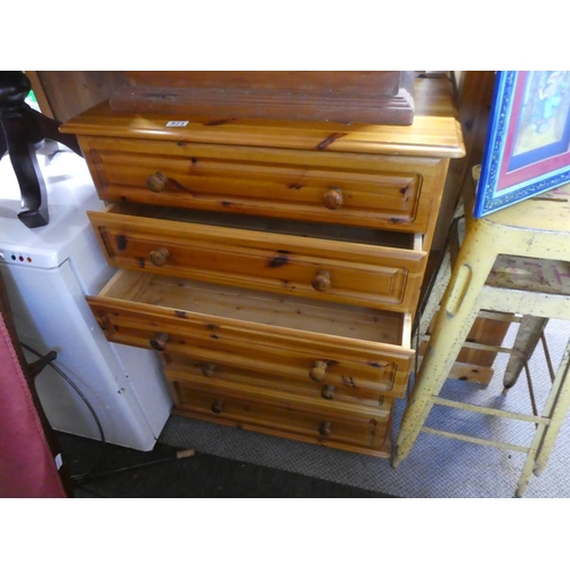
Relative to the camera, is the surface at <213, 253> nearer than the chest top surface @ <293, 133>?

Nope

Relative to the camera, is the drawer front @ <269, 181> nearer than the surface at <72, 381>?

Yep

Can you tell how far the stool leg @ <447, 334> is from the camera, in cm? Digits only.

132.9

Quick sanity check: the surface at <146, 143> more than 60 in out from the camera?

Nope

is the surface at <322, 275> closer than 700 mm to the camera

Nope

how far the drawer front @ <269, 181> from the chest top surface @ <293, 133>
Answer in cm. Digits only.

11.6

